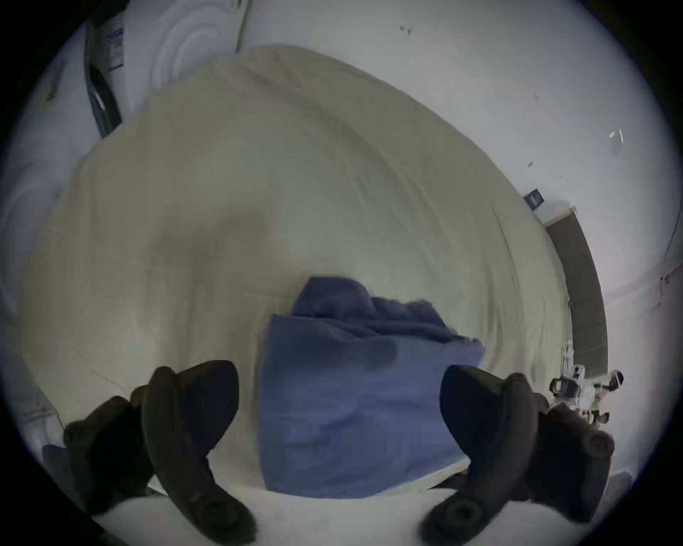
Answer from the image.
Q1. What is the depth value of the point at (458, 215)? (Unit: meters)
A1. 0.317 meters.

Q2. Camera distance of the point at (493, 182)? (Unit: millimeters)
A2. 580 millimeters.

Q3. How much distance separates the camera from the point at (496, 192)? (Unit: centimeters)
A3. 55.3 centimeters.

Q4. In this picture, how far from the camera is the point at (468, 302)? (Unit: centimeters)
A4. 27.6 centimeters.

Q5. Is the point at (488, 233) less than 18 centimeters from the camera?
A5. No.

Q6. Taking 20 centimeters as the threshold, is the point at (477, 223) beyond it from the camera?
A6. Yes.

